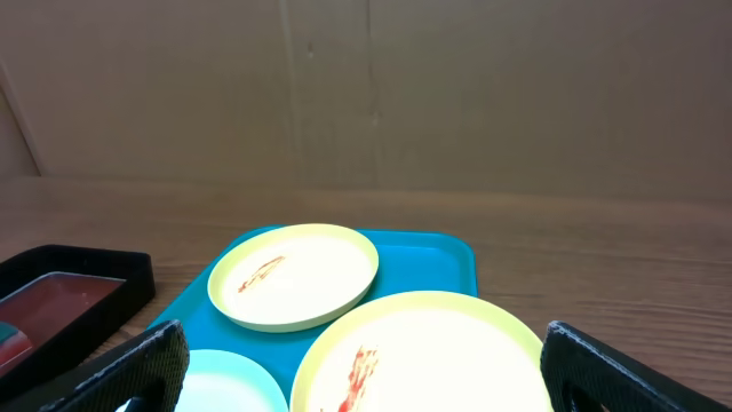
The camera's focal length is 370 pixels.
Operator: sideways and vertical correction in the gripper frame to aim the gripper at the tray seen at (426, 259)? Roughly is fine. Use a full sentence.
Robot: To center the tray seen at (426, 259) on the tool axis, the gripper moves 0.07 m to the right and 0.17 m down.
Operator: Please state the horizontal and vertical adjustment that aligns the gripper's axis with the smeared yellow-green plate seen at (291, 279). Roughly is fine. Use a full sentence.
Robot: In the gripper's frame, pointing the fingers straight at the smeared yellow-green plate seen at (291, 279) calls for a shift of 0.08 m to the left and 0.18 m down.
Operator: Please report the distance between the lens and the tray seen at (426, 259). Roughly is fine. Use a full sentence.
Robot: The distance from the camera to the tray seen at (426, 259) is 0.44 m.
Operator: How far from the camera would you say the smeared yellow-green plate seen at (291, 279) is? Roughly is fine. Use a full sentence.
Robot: From the viewpoint of this photo, the smeared yellow-green plate seen at (291, 279) is 0.42 m away.
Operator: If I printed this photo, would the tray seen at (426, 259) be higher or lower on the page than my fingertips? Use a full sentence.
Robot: In the photo, the tray seen at (426, 259) appears higher than the fingertips.
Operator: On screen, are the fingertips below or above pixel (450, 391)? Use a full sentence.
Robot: In the frame, the fingertips are above pixel (450, 391).
